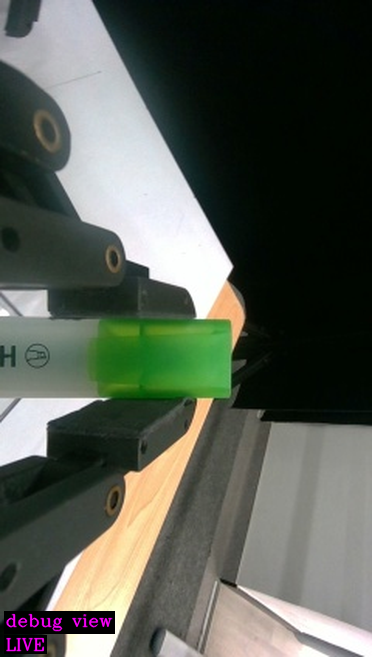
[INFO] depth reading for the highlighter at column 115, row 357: 8.2cm
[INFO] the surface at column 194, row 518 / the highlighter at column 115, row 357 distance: 149.4cm
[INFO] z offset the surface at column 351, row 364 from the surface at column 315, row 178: 41.2cm
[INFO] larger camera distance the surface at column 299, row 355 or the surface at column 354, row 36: the surface at column 299, row 355
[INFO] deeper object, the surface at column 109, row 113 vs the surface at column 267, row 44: the surface at column 267, row 44
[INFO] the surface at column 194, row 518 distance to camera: 136.3cm
